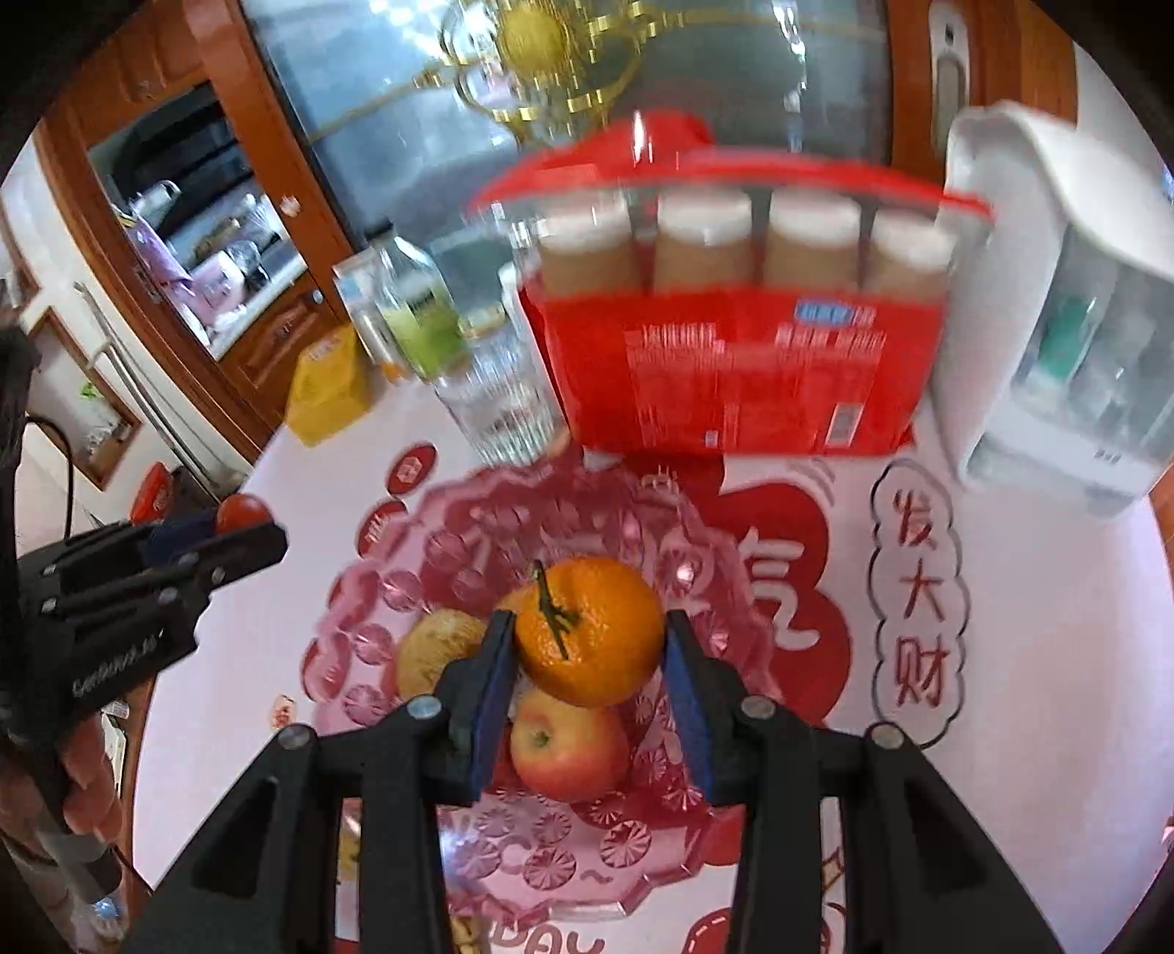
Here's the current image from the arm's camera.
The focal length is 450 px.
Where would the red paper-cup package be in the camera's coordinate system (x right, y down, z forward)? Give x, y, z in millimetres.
(68, -110, 217)
